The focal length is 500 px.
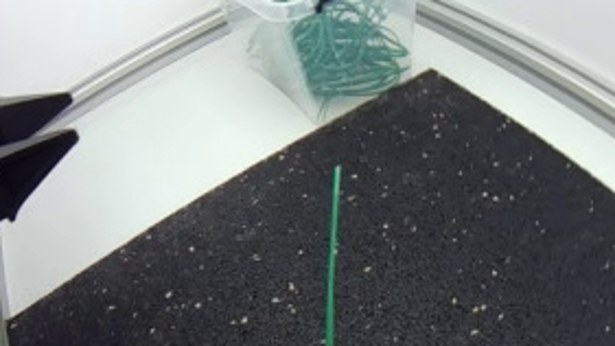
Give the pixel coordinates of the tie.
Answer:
[329,252]

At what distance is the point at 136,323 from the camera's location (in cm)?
43.1

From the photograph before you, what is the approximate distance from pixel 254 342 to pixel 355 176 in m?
0.197

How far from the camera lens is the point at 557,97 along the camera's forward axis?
21.24 inches

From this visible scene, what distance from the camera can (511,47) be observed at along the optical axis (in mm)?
578

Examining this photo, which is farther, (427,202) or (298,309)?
(427,202)

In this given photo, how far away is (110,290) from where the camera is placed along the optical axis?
46.7 centimetres

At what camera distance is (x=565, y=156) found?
18.08 inches

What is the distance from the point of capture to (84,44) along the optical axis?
0.734 m

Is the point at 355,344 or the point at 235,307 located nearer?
the point at 355,344

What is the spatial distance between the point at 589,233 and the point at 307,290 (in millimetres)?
259

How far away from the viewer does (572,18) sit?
1.665ft

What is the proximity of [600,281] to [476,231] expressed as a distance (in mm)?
121

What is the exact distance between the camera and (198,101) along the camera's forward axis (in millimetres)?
691

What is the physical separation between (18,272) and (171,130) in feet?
0.906

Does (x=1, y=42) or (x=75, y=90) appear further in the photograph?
(x=75, y=90)

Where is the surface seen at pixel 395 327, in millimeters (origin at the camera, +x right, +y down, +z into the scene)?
(69, 121, 374)

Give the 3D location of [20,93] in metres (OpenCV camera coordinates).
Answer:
(-0.468, -0.142, 0.713)
